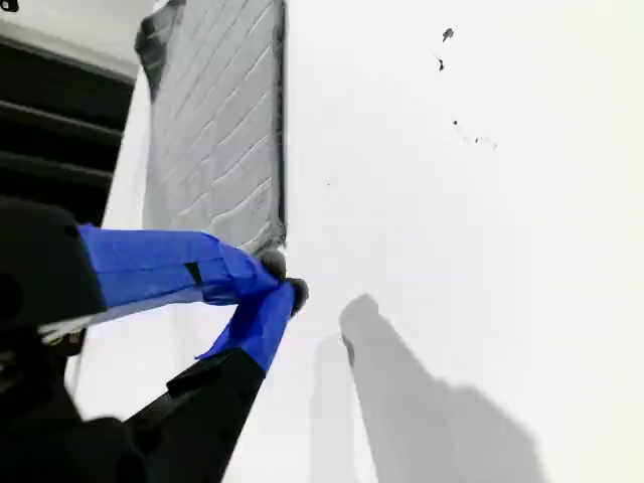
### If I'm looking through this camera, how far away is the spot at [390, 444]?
13.1 centimeters

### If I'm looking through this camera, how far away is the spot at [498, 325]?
10.8 centimeters

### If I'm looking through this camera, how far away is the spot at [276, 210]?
20.6 centimeters

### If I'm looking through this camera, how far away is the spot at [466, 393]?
11.3 centimeters

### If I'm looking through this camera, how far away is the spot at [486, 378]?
10.8 centimeters

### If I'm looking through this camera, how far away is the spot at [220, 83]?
31.6 centimeters

